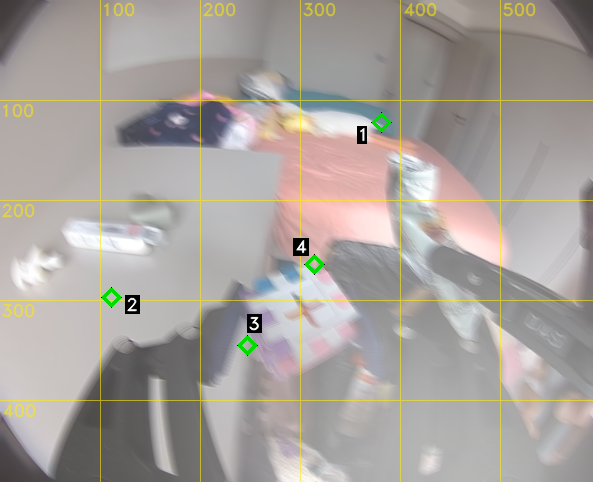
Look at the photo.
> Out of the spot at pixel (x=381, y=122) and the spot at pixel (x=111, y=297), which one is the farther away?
The spot at pixel (x=381, y=122).
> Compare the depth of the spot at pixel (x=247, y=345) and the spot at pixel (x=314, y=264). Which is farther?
The spot at pixel (x=314, y=264).
